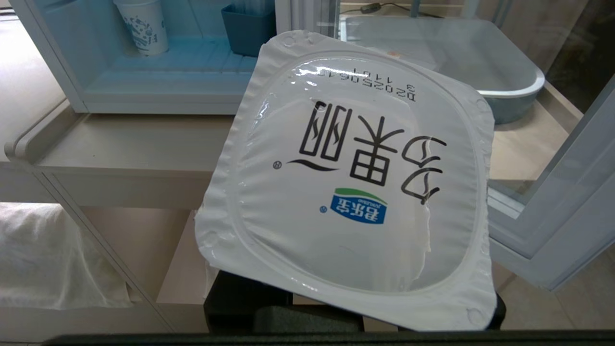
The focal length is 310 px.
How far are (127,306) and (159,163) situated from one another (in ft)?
1.903

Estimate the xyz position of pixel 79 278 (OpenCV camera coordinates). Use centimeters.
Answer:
(-57.6, 26.1, 77.9)

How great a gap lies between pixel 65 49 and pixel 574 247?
64.4 centimetres

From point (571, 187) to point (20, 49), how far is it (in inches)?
41.42

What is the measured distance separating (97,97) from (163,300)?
0.552 metres

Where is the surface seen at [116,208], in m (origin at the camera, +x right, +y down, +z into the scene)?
(-0.389, 0.069, 0.628)

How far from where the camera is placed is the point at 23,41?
30.06 inches

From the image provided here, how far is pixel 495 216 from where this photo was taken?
305 mm

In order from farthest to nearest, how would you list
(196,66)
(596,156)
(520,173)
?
1. (196,66)
2. (520,173)
3. (596,156)

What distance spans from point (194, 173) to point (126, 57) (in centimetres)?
29.2

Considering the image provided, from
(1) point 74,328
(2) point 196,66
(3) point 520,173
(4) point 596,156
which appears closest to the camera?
(4) point 596,156

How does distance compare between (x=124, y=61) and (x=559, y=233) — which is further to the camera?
(x=124, y=61)

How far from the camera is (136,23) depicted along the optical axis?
1.724 ft

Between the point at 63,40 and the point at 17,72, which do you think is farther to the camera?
the point at 17,72

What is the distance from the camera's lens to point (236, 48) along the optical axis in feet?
1.839

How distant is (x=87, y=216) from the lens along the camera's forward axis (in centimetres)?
55.4

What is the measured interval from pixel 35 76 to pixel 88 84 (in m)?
0.254

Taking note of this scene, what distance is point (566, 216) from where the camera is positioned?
24.4cm

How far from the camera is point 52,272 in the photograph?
79.4 cm

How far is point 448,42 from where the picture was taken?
73.7cm

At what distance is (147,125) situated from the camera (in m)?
0.504

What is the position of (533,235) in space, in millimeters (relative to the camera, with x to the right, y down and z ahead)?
(201, 54, 275)

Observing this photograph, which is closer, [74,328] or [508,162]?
[508,162]
